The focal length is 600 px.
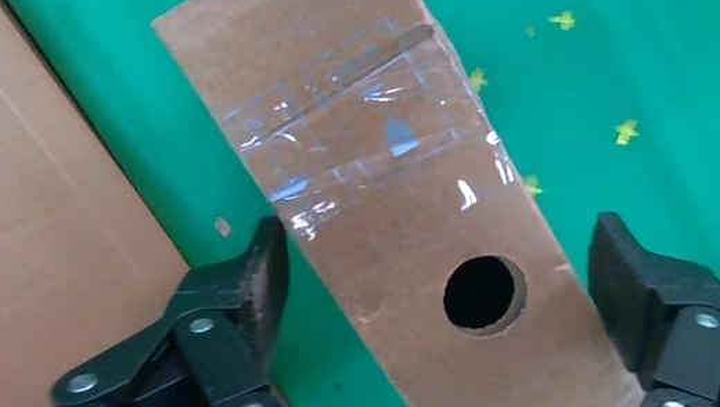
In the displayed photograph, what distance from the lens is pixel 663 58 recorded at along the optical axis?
1.148 ft

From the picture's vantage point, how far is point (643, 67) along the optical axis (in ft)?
1.152

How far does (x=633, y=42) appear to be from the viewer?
13.67 inches

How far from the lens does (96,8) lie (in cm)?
32.9

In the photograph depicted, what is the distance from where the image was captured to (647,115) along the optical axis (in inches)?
13.86
